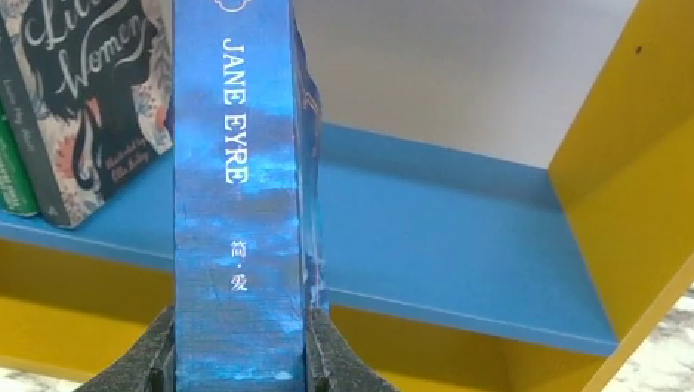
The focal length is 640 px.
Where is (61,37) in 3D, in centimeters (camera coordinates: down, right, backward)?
(-8.7, -15.8, -34.3)

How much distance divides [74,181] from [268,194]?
0.28m

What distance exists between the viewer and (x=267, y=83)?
0.12 metres

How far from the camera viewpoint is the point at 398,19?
1.974 feet

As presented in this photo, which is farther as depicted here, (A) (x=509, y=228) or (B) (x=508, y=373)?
(B) (x=508, y=373)

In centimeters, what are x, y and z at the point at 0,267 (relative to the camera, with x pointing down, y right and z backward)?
(5.8, -28.7, -49.9)

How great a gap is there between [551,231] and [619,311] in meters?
0.09

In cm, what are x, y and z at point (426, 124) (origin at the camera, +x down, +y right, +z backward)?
(-7.0, 7.7, -66.2)

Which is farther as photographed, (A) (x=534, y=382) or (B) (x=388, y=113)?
(B) (x=388, y=113)

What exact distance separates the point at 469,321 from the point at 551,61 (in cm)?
31.8

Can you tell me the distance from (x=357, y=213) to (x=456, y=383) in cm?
18.0

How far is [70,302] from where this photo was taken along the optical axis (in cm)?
49.0

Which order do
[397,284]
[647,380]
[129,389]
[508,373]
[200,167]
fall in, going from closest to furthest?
[129,389] < [200,167] < [397,284] < [508,373] < [647,380]

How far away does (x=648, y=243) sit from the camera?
0.41 meters

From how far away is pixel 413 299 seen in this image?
1.321 ft

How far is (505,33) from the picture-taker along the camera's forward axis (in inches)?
24.03

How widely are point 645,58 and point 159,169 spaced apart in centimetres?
34.2

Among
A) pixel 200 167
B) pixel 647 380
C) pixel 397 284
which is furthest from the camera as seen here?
pixel 647 380

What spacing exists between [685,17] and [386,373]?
32.5cm

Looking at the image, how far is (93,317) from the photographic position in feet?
1.60

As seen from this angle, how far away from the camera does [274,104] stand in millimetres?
125

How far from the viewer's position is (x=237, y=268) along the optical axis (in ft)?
0.38

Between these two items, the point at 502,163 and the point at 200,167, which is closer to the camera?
the point at 200,167
